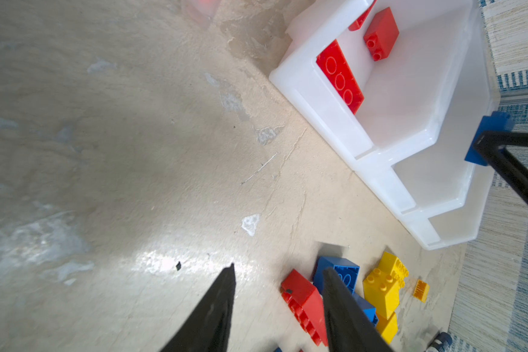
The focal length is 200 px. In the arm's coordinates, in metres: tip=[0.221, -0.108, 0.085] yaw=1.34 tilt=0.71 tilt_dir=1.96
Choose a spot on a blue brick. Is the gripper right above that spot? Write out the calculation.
Blue brick: at (347, 269)
Spot straight below the gripper: (219, 230)
Gap right in the image ≈ 0.137 m
Gap up in the image ≈ -0.067 m
Image right, in the arm's axes = (cos(yaw), sin(yaw)) = (cos(1.34), sin(1.34)) = (0.229, 0.973)
Image up, in the arm's axes = (-sin(yaw), cos(yaw)) = (-0.973, 0.229)
Move = gap right · image right + gap up · image up = 0.137 · (0.229, 0.973) + (-0.067) · (-0.973, 0.229) = (0.097, 0.118) m
Target = tip + move = (0.221, -0.108) + (0.097, 0.118) = (0.318, 0.010) m
Distance to move = √(0.097² + 0.118²) = 0.153 m
Lined up (within 0.02 m)? 0.153 ≥ 0.02, so no
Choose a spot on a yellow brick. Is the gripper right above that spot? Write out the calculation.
Yellow brick: at (379, 284)
Spot straight below the gripper: (219, 230)
Gap right in the image ≈ 0.203 m
Gap up in the image ≈ -0.107 m
Image right, in the arm's axes = (cos(yaw), sin(yaw)) = (cos(1.34), sin(1.34)) = (0.229, 0.973)
Image up, in the arm's axes = (-sin(yaw), cos(yaw)) = (-0.973, 0.229)
Move = gap right · image right + gap up · image up = 0.203 · (0.229, 0.973) + (-0.107) · (-0.973, 0.229) = (0.151, 0.173) m
Target = tip + move = (0.221, -0.108) + (0.151, 0.173) = (0.372, 0.065) m
Distance to move = √(0.151² + 0.173²) = 0.230 m
Lined up (within 0.02 m)? 0.230 ≥ 0.02, so no
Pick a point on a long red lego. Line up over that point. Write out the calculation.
Long red lego: at (300, 294)
Spot straight below the gripper: (219, 230)
Gap right in the image ≈ 0.064 m
Gap up in the image ≈ -0.062 m
Image right, in the arm's axes = (cos(yaw), sin(yaw)) = (cos(1.34), sin(1.34)) = (0.229, 0.973)
Image up, in the arm's axes = (-sin(yaw), cos(yaw)) = (-0.973, 0.229)
Move = gap right · image right + gap up · image up = 0.064 · (0.229, 0.973) + (-0.062) · (-0.973, 0.229) = (0.075, 0.048) m
Target = tip + move = (0.221, -0.108) + (0.075, 0.048) = (0.296, -0.060) m
Distance to move = √(0.075² + 0.048²) = 0.089 m
Lined up to begin with (within 0.02 m)? 0.089 ≥ 0.02, so no
